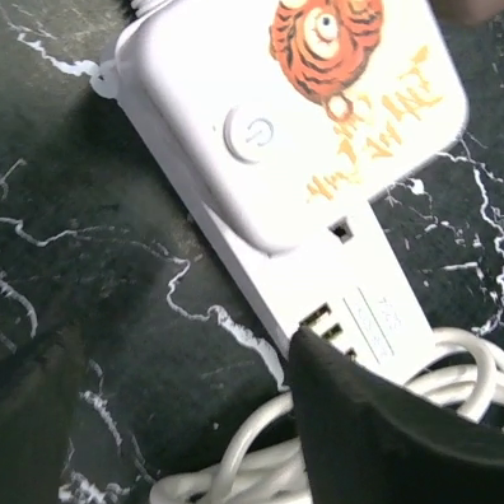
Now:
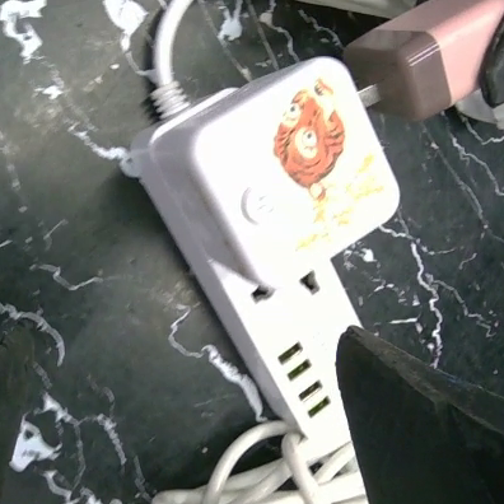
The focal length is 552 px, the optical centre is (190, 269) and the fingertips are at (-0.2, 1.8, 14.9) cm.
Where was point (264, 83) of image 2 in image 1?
out of view
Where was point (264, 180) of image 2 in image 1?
[256, 94]
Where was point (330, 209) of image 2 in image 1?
[360, 134]
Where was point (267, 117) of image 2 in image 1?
out of view
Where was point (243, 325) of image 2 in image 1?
[254, 284]
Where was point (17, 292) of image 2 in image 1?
out of view
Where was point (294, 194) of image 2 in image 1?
[305, 113]
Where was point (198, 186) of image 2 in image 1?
[162, 111]
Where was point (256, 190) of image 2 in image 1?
[244, 111]
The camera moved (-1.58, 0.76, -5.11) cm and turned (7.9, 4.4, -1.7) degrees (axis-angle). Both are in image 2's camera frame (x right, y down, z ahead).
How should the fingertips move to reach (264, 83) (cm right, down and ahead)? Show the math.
In image 1: out of view, so can't triangulate
Depth by eye ≈ 17.3 cm
Right of the camera = (x - centre x) * depth / focal length = (264 - 190) * 17.3 / 552 = 2.3 cm
Down from the camera = (y - centre y) * depth / focal length = (83 - 269) * 17.3 / 552 = -5.8 cm
Offset = (right, down, depth) - fingertips = (2.3, -5.8, 17.3) - (-0.2, 1.8, 14.9) = (2.5, -7.6, 2.4) cm
Between the fingers? no
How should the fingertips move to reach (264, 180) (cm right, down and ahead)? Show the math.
In image 1: (256, 94)
Lens distortion: small
With the camera's turn undone = (256, 94) rotated by (-7.9, -4.4, 1.7) degrees = (216, 177)
Shift in x = 216 - 264 = -48 px
Pixels from centre = 216 - 190 = 26 px
Depth = (focal length * move right - pixels from centre * move ahead) / shift = (552 * (-1.58) - 26 * (-5.11)) / (-48) = (-872.16 - (-132.86)) / (-48) = -739.3 / (-48) = 15.4 cm
Right of the camera = (x - centre x) * depth / focal length = (264 - 190) * 15.4 / 552 = 2.1 cm
Down from the camera = (y - centre y) * depth / focal length = (180 - 269) * 15.4 / 552 = -2.5 cm
Offset = (right, down, depth) - fingertips = (2.1, -2.5, 15.4) - (-0.2, 1.8, 14.9) = (2.3, -4.3, 0.5) cm
Between the fingers? no
